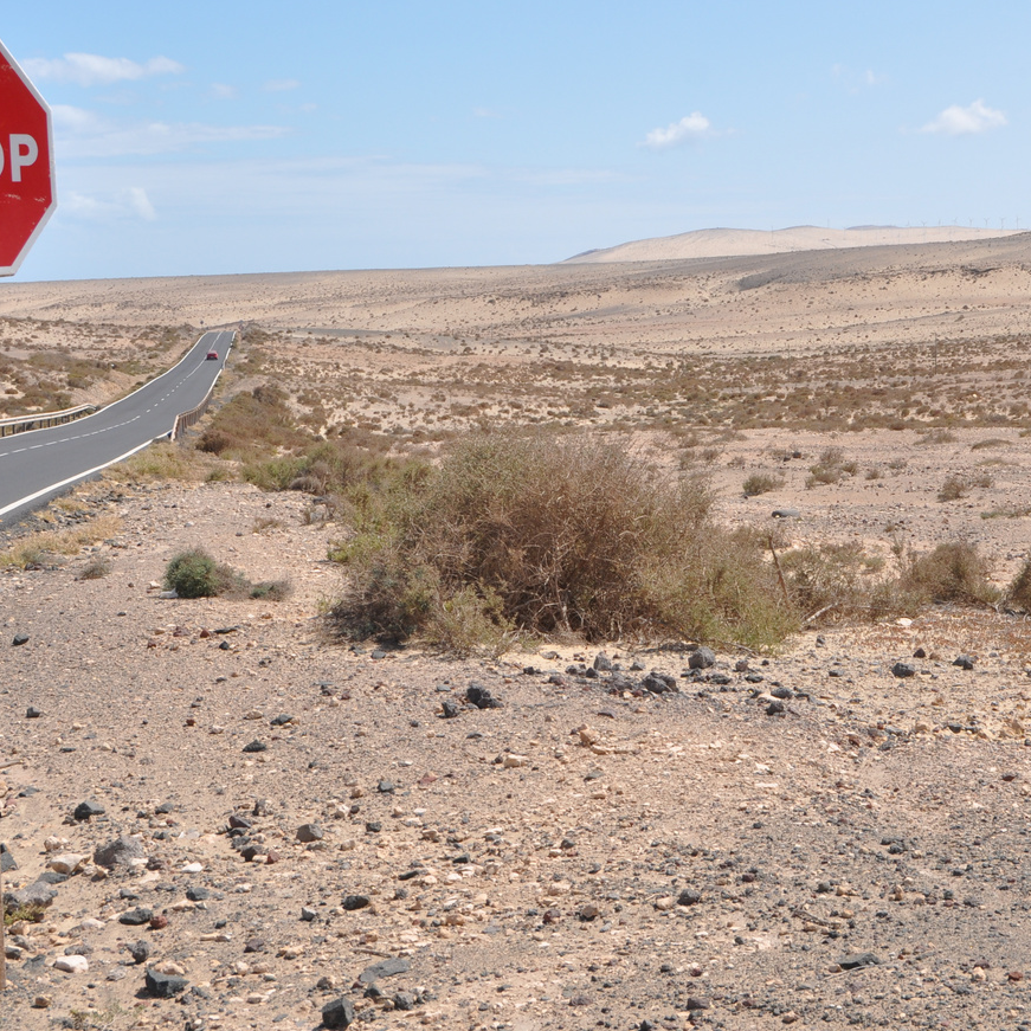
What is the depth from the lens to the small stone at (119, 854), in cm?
535.5
